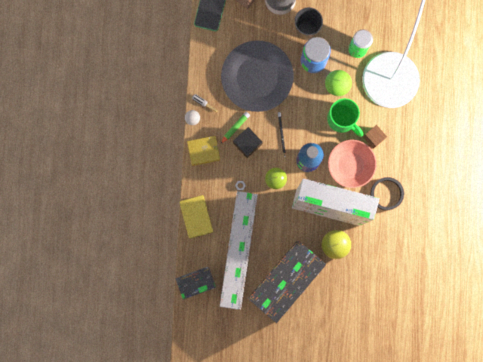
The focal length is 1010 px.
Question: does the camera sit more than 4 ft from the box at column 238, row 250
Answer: Yes

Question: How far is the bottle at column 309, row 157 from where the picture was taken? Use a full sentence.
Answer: The estimated depth of the bottle at column 309, row 157 from the camera is 8.7 ft.

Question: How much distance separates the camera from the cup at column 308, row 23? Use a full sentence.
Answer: The distance from the camera to the cup at column 308, row 23 comes out to 9.5 ft.

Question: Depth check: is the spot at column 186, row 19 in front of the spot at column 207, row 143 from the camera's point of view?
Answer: No

